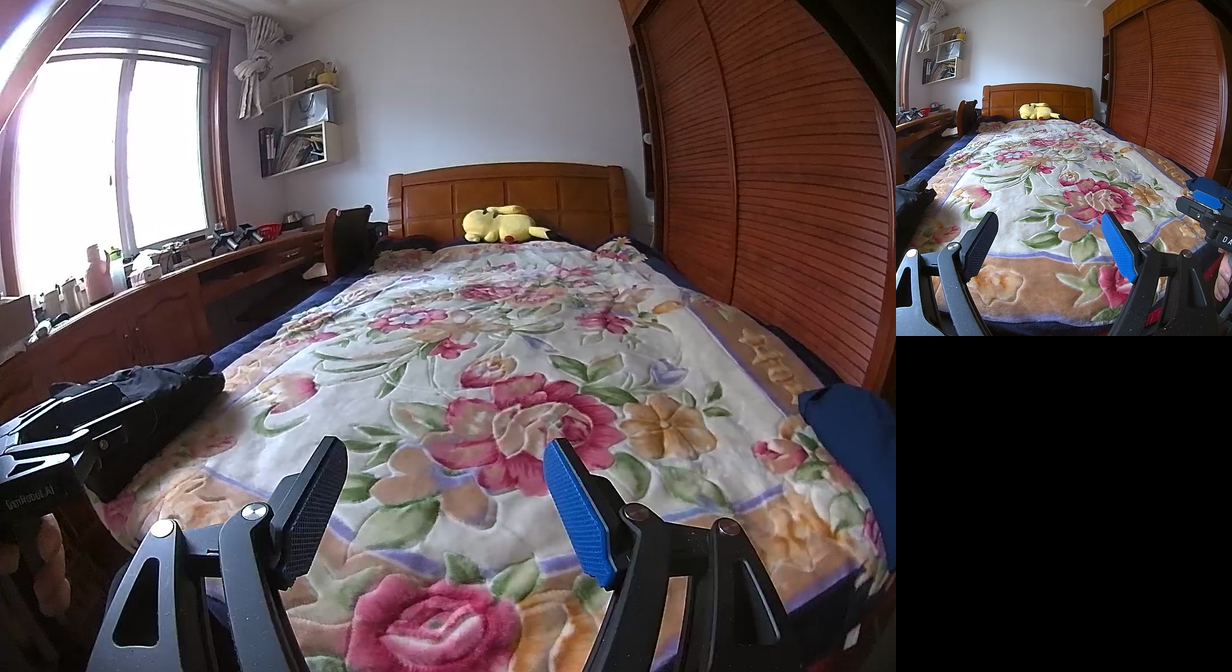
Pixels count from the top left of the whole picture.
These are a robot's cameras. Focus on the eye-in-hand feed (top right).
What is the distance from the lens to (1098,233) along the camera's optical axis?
38.4cm

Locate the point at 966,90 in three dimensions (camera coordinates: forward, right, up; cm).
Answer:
(169.7, -130.5, 108.4)

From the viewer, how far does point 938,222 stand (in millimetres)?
338

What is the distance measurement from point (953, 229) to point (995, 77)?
2.065 metres

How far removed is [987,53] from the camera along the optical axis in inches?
61.01

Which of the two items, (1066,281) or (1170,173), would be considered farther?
(1170,173)

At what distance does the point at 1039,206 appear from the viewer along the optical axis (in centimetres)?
48.1

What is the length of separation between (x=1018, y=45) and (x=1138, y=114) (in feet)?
5.689

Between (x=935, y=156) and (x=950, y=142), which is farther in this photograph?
(x=950, y=142)

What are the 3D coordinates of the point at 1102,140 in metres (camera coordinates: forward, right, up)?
(1.263, 0.314, 0.222)

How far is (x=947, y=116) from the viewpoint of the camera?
1.541 meters

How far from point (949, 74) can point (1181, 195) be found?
251.5cm

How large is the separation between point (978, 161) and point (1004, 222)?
0.502 m

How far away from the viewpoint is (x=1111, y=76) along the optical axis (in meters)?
1.652

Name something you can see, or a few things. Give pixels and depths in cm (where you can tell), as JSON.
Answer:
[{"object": "slatted wooden wardrobe", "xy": [1177, 93]}, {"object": "floral blanket", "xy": [1043, 176], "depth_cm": 67.9}, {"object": "yellow plush toy", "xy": [1037, 112], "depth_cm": 178.1}, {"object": "folded dark blue garment", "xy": [1213, 189]}]

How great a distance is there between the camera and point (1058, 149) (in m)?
1.045

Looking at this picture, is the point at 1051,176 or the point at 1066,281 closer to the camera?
the point at 1066,281

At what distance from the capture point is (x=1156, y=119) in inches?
43.69
